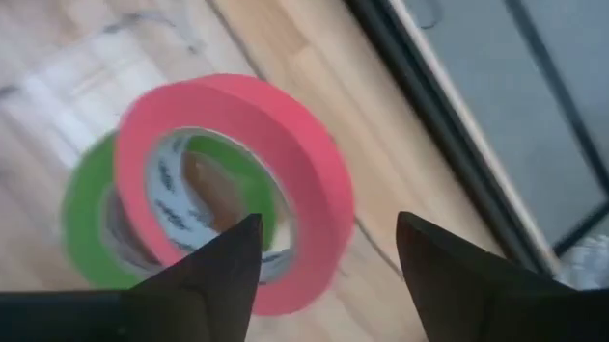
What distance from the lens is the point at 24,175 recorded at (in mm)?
197

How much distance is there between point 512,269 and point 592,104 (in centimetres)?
148.1

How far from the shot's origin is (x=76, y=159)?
202mm

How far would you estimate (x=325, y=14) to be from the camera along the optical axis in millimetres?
234

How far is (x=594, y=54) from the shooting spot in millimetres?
1102

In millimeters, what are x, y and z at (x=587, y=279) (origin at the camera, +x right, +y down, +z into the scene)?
(269, 104, 296)

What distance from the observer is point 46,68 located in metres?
0.195

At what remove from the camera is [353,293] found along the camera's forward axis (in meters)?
0.264

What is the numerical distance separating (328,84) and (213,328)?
0.208 meters

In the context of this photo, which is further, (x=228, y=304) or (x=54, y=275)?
(x=54, y=275)

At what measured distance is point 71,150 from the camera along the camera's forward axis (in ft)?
0.661

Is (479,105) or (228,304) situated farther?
(479,105)

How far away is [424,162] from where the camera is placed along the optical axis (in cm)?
27.1

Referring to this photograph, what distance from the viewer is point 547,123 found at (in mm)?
1014

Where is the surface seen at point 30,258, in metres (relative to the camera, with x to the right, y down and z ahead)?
(-0.178, 0.057, 0.200)

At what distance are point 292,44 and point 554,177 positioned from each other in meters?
1.160

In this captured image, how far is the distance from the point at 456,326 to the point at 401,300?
223 millimetres

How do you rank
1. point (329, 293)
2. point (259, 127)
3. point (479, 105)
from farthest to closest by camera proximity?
point (479, 105) → point (329, 293) → point (259, 127)

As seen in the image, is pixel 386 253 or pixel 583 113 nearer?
pixel 386 253

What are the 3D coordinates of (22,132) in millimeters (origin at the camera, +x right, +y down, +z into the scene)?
(-178, -24, 195)

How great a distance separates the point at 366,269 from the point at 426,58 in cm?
17.8

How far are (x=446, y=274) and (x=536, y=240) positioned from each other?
279mm

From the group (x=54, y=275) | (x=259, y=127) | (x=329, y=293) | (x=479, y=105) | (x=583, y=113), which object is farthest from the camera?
(x=583, y=113)
